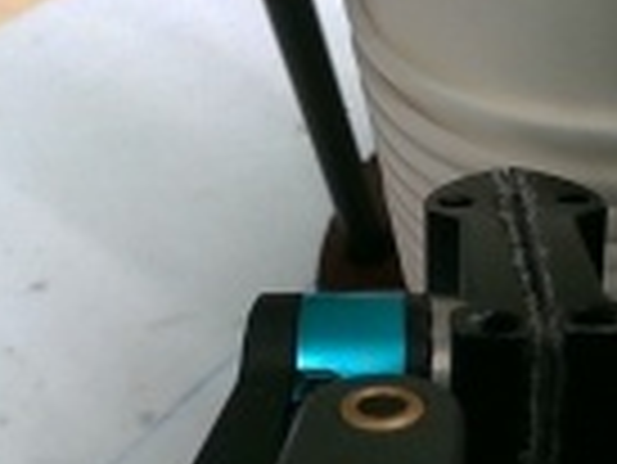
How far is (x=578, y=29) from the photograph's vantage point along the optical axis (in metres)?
0.107

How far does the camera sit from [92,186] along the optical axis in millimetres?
208

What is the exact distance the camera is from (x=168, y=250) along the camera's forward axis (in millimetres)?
190

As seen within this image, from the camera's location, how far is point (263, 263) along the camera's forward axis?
0.182 meters

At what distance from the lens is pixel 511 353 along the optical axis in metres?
0.083

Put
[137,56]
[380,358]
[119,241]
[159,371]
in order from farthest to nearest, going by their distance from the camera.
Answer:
[137,56] → [119,241] → [159,371] → [380,358]

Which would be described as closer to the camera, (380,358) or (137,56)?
(380,358)

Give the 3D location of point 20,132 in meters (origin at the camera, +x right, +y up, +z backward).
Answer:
(-0.063, 0.021, -0.228)

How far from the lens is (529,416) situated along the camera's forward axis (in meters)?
0.085

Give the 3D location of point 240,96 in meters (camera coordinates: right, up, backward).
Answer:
(-0.014, 0.029, -0.220)

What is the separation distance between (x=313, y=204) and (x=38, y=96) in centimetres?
8.2

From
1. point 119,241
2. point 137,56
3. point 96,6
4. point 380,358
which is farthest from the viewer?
point 96,6

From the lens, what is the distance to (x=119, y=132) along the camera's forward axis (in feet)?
0.722

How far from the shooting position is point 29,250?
0.199 meters

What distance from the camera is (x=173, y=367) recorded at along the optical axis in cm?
16.9

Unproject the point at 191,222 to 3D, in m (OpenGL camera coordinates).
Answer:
(-0.022, 0.001, -0.194)

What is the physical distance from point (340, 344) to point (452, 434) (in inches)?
0.88

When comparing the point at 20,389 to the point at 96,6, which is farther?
the point at 96,6

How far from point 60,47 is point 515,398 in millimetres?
193

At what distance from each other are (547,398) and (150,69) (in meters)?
0.168

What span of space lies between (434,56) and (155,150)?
0.374ft

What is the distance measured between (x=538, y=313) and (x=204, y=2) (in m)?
0.183

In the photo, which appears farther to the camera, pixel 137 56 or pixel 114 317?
pixel 137 56
